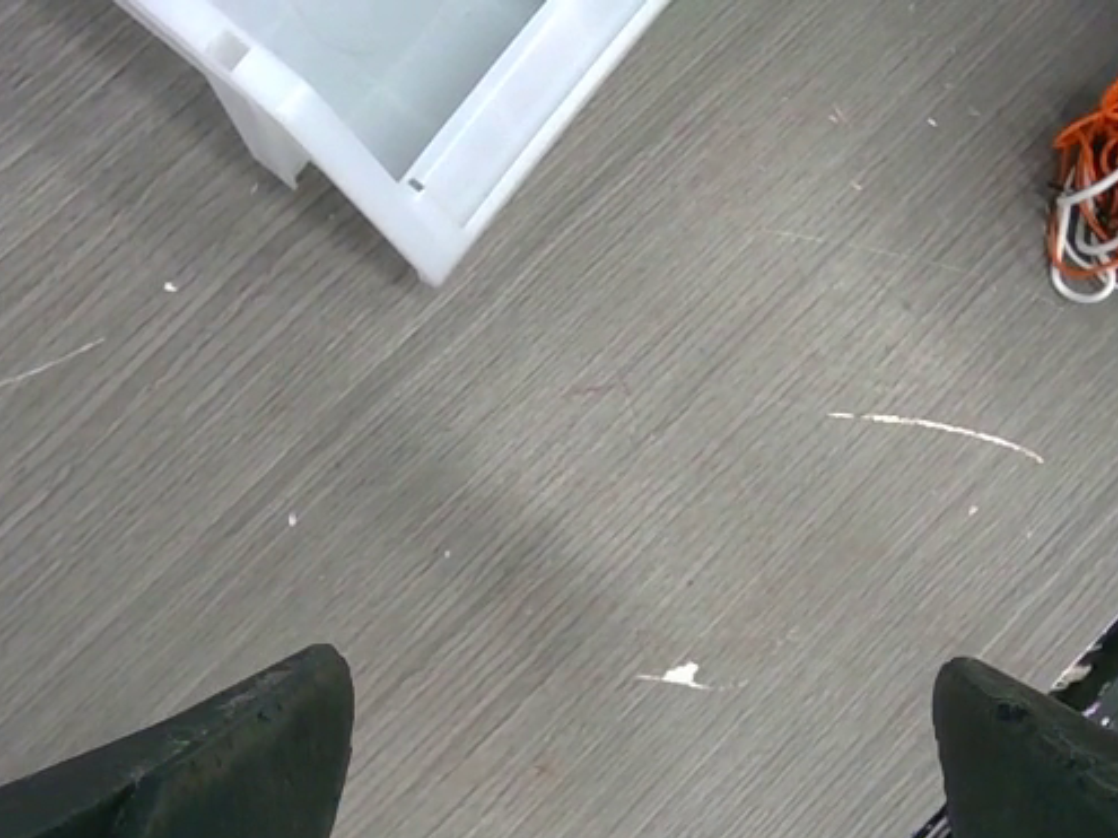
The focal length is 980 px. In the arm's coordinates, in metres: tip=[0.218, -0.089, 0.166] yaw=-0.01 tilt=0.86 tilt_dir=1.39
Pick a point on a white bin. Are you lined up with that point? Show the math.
White bin: pixel (405, 91)
Where the gripper would land, going straight down: (549, 590)
Gap right in the picture ≈ -0.042 m
Gap up in the picture ≈ 0.146 m
Picture right, in the arm's axes = (cos(yaw), sin(yaw)) = (cos(-0.01), sin(-0.01)) = (1.000, -0.010)
Picture up, in the arm's axes = (-sin(yaw), cos(yaw)) = (0.010, 1.000)
Move = gap right × picture right + gap up × picture up = -0.042 × (1.000, -0.010) + 0.146 × (0.010, 1.000) = (-0.041, 0.146) m
Goal = tip + move = (0.218, -0.089) + (-0.041, 0.146) = (0.177, 0.057) m
Length of the move = √((-0.041)² + 0.146²) = 0.152 m
Lined up (within 0.02 m)? 0.152 ≥ 0.02, so no
